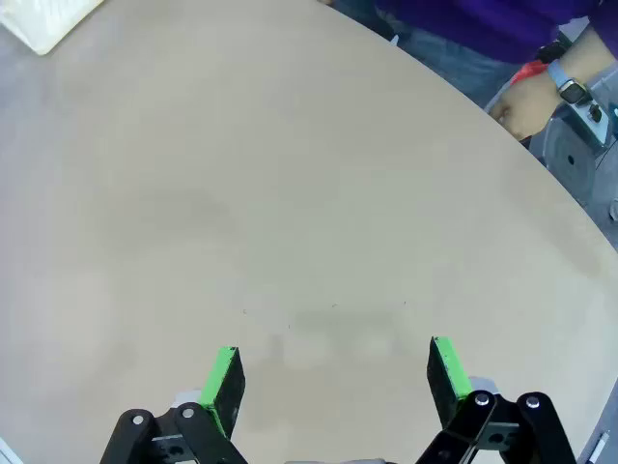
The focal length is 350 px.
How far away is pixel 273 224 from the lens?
28.6cm

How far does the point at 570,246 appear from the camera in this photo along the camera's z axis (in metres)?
0.316

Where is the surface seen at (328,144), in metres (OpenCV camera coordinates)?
(0.017, -0.085, 0.304)

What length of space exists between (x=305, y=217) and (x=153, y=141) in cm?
15.8

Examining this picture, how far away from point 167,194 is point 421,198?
226 mm

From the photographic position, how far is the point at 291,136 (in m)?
0.302

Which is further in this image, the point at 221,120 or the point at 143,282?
the point at 221,120

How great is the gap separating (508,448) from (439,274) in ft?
0.720

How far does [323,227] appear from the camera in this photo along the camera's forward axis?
0.290 meters

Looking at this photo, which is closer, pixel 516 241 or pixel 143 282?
pixel 143 282

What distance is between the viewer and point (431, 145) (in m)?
0.314

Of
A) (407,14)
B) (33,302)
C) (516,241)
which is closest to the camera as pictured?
(33,302)

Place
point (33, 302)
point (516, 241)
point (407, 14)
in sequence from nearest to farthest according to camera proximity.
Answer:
point (33, 302)
point (516, 241)
point (407, 14)

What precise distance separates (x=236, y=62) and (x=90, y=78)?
0.165 metres

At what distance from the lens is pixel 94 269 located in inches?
10.39

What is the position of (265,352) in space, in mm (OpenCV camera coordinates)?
(-36, 91, 268)

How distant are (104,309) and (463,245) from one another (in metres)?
0.327

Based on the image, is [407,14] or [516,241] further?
[407,14]

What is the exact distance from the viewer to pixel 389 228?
0.296 metres

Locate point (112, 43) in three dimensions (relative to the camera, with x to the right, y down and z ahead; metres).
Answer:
(-0.224, -0.222, 0.305)

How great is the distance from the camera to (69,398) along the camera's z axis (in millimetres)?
239

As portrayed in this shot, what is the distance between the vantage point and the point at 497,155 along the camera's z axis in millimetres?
321

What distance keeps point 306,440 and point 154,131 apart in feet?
0.999
